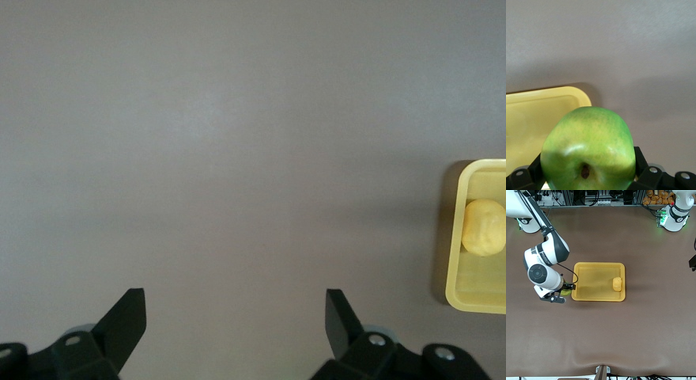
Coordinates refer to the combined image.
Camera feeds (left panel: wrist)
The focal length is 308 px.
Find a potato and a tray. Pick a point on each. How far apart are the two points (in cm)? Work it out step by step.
Potato: pixel (484, 227), depth ≈ 48.4 cm
Tray: pixel (474, 277), depth ≈ 53.9 cm
Offset across the image ≈ 9.9 cm
Depth offset = 53.9 − 48.4 = 5.5 cm
Total distance = √(offset across the image² + depth offset²) = √(9.9² + 5.5²) = 11.3 cm
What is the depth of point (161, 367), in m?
0.677
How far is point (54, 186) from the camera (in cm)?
63.7
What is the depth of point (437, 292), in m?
0.548
